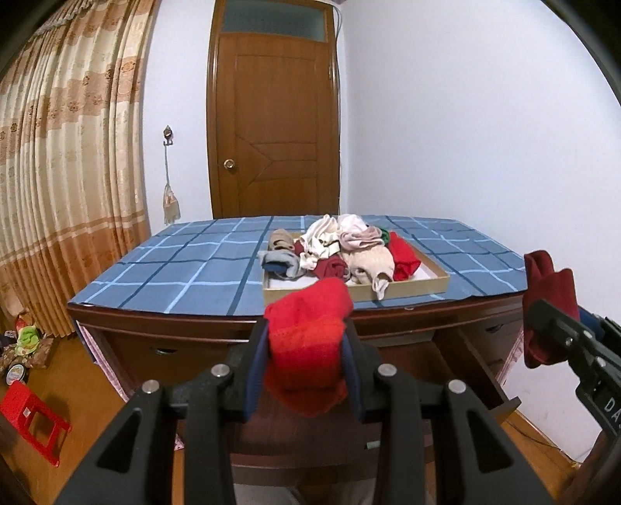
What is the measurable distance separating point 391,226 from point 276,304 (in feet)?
2.237

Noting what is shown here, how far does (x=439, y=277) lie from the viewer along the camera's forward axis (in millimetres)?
373

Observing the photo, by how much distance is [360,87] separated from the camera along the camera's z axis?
123.4 cm

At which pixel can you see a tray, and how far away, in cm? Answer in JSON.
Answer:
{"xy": [423, 286], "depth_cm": 34.4}

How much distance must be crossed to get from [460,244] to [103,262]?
5.876ft

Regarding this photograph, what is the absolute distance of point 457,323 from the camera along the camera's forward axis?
348mm

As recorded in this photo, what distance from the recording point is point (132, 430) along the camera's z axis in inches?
1.80

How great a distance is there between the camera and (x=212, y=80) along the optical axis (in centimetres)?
104.7

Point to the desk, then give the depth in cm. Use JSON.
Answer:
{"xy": [175, 272], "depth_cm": 43.7}

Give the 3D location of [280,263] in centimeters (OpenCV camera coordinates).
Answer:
(-3.9, -0.3, 38.8)

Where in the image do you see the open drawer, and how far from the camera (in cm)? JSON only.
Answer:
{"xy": [481, 361], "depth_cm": 29.0}

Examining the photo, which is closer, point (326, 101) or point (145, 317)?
point (145, 317)

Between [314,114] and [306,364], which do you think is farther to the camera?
[314,114]

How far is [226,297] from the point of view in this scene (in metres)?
0.354

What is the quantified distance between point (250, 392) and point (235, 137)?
4.977 ft

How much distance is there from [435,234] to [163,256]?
77.3 cm

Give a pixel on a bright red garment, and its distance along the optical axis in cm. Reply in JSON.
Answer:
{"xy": [309, 346], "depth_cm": 10.3}

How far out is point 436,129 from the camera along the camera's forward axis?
32.62 inches

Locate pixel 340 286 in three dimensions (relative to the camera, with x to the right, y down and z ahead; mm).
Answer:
(19, 11, 120)

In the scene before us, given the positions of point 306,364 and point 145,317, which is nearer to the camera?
point 306,364

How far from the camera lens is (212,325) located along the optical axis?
0.313 m
